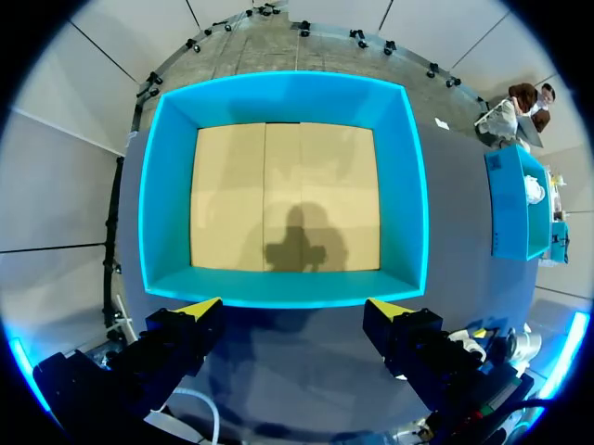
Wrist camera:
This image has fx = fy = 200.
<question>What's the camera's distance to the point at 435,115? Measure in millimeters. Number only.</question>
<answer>1117</answer>
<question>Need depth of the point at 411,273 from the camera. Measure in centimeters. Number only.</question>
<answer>22.8</answer>
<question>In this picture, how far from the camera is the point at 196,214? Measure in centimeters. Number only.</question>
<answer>33.7</answer>
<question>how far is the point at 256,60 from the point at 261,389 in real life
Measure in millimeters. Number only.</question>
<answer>1880</answer>
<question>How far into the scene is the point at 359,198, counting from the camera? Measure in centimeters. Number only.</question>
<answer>34.0</answer>
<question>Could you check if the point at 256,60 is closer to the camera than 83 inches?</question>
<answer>Yes.</answer>
